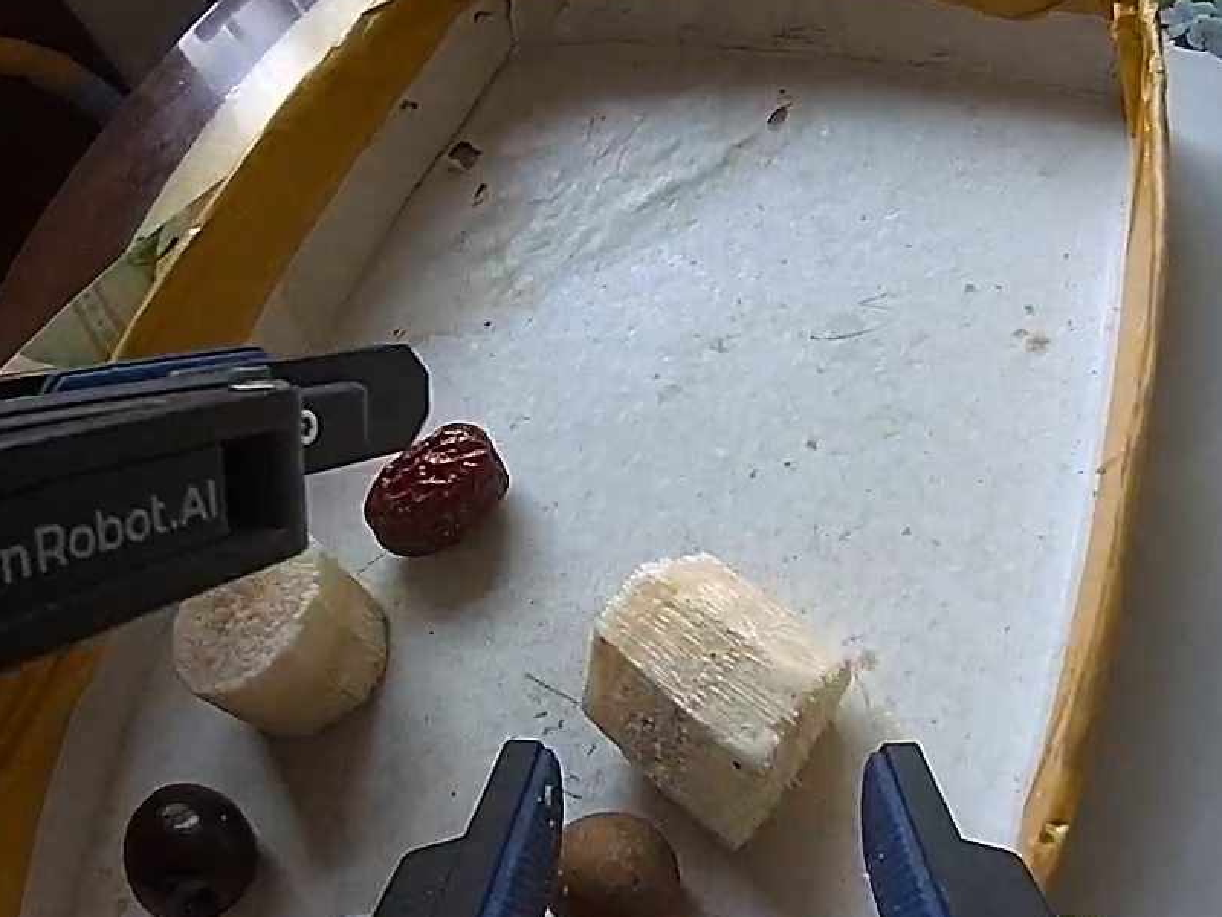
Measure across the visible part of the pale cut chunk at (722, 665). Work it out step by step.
Physical size ≈ 3.2 cm
Edge pixels: (641, 771), (772, 601)
Size in the image = √((772 − 641)² + (771 − 601)²) = 215 px
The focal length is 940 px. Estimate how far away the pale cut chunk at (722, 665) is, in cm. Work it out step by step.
Depth = focal length × physical size ÷ size in the image = 940 × 3.2 ÷ 215 = 14.0 cm
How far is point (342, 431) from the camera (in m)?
0.134
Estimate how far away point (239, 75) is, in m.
0.379
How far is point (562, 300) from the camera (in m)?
0.209
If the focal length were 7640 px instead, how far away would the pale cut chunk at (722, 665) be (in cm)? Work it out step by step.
Depth = focal length × physical size ÷ size in the image = 7640 × 3.2 ÷ 215 = 113.7 cm
